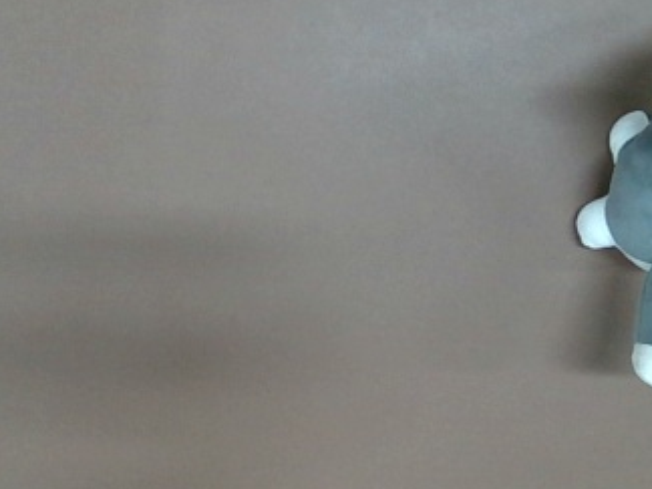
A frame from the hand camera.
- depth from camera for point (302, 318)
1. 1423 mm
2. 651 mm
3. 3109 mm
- 2
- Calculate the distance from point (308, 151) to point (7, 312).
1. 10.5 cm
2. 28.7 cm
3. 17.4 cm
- 2
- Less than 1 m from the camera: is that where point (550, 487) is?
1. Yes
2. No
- 1
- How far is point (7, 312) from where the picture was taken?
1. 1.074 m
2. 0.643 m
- 2
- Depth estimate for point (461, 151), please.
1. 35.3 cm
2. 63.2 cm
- 2
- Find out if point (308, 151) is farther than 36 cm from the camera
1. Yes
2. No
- 1
